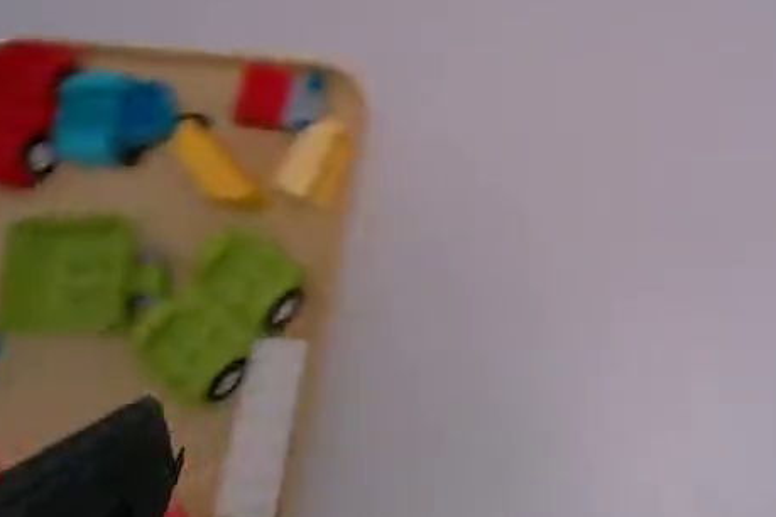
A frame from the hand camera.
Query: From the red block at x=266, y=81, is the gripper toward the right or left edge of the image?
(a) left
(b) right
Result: b
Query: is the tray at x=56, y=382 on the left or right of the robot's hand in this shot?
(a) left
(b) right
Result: a
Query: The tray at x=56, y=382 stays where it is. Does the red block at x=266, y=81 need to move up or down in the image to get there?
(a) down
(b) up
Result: a
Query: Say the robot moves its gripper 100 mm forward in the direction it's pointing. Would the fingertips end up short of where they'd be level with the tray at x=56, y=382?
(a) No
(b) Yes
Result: b
